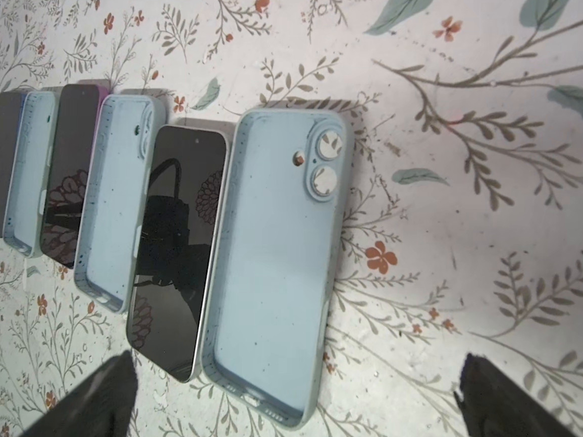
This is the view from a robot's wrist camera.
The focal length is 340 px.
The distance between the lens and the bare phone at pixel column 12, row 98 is 369 mm.
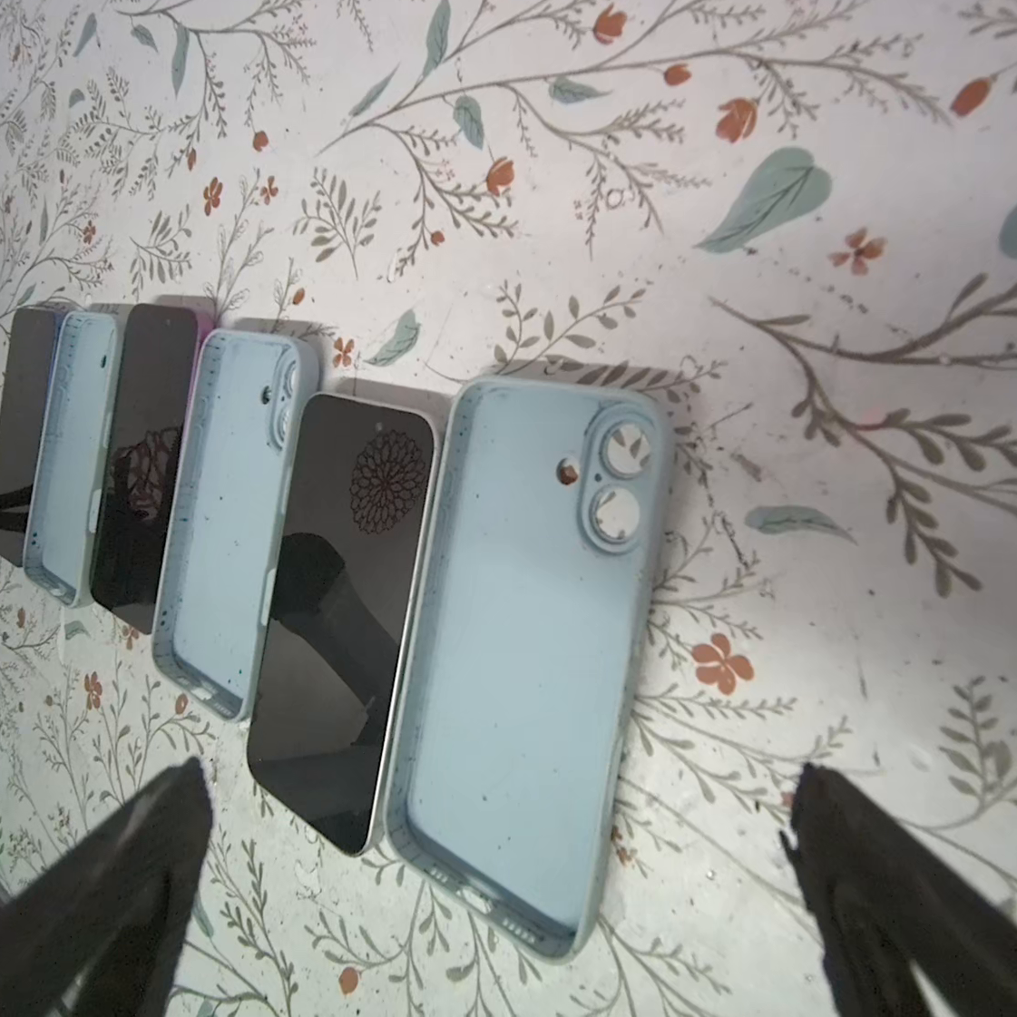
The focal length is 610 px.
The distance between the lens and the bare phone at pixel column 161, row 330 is 297 mm.
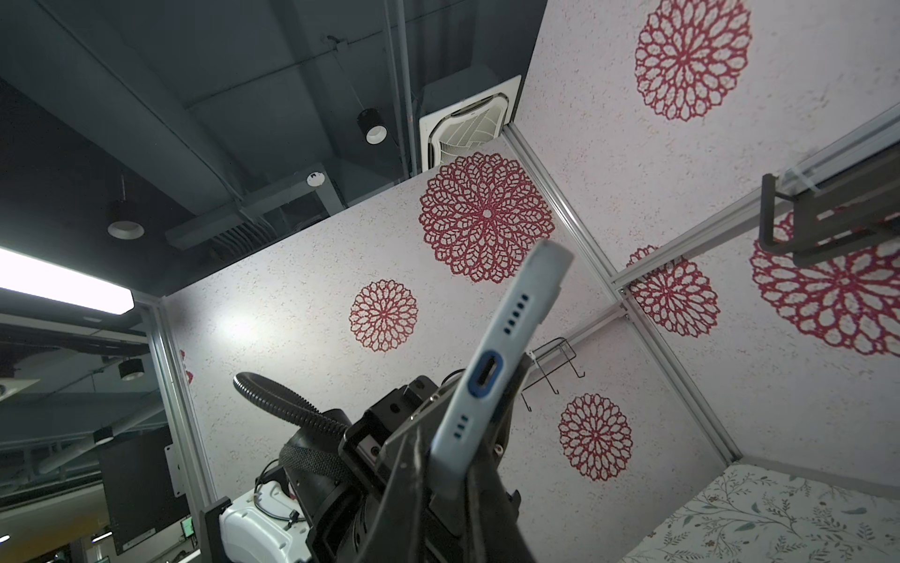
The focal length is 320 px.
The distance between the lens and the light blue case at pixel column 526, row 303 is 77 mm.
